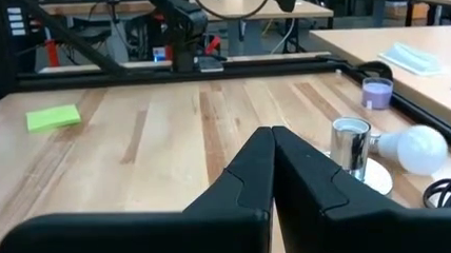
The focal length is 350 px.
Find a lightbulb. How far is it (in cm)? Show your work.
Location: (414, 148)
Opposite edges: (401, 165), (424, 125)
Size in the image = √((424 − 401)² + (165 − 125)²) = 46 px
Real size ≈ 5.7 cm
Distance = focal length × real size ÷ size in the image = 350 × 5.7 ÷ 46 = 43.4 cm
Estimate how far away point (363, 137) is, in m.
0.342
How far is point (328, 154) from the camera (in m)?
0.456
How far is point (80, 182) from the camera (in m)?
0.403
